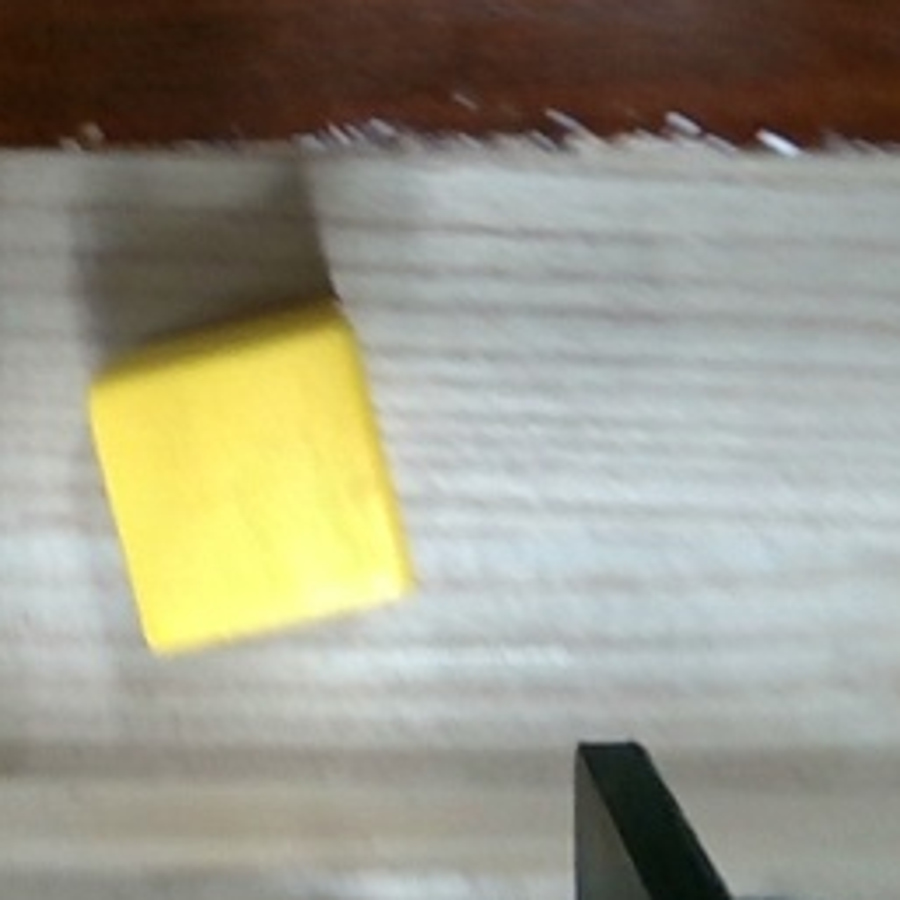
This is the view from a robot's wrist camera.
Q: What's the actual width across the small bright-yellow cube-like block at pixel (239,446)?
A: Approx. 4.8 cm
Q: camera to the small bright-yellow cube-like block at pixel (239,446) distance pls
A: Approx. 23.6 cm
